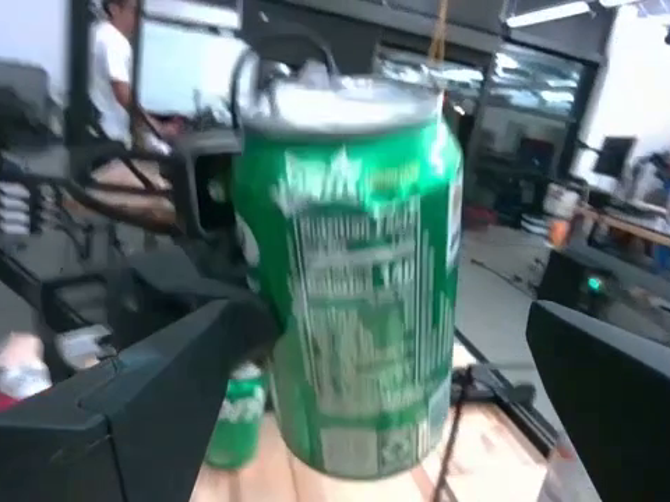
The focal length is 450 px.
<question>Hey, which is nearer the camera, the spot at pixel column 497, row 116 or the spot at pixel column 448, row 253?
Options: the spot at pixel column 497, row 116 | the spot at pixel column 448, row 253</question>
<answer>the spot at pixel column 448, row 253</answer>
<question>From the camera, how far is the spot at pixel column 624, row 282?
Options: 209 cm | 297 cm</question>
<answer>297 cm</answer>
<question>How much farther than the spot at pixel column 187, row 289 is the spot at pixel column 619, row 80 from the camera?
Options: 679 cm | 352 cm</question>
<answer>352 cm</answer>
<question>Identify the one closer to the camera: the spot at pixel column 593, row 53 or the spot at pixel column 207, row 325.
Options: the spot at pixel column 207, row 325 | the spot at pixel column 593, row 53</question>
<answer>the spot at pixel column 207, row 325</answer>
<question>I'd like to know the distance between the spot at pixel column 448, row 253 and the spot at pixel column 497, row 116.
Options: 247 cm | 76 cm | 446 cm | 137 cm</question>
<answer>446 cm</answer>
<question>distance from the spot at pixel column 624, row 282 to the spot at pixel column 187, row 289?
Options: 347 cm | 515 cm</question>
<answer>347 cm</answer>
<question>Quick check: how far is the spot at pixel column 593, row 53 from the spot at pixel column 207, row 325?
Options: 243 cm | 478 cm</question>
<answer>478 cm</answer>
